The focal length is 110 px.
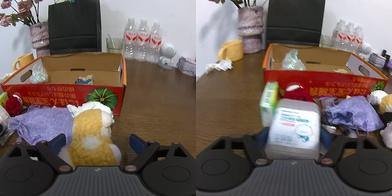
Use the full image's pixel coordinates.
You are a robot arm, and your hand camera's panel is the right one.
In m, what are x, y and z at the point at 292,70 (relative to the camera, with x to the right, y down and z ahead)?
(-0.002, -0.047, 0.187)

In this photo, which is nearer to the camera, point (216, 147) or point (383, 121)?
point (216, 147)

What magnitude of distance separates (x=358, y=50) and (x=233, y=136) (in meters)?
0.754

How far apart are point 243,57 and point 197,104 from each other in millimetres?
318

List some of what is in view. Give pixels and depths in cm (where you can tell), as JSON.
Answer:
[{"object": "clear plastic bag", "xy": [293, 60]}, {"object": "green box", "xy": [268, 98], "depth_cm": 15.7}, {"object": "yellow mug", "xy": [231, 50], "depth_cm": 37.4}, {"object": "purple cloth pouch", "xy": [352, 114], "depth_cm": 15.3}, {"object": "white cotton-swab tub", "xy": [295, 126], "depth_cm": 12.4}]

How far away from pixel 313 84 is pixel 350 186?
18.9cm

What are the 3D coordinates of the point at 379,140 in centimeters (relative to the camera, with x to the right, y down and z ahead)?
(16.6, 8.2, 16.1)

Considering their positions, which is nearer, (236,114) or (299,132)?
(299,132)

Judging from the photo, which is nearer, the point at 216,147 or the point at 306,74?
the point at 216,147

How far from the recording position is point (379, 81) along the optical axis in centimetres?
22.6

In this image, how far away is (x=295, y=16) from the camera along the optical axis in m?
0.399

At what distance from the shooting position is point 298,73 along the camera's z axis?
7.53 inches

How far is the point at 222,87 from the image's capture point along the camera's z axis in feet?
0.847

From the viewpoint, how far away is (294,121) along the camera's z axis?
129 mm

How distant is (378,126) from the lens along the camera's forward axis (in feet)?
0.581

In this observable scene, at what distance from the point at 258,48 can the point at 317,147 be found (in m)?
0.531

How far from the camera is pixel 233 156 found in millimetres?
57

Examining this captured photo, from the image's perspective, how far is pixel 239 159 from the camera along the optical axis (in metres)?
0.056
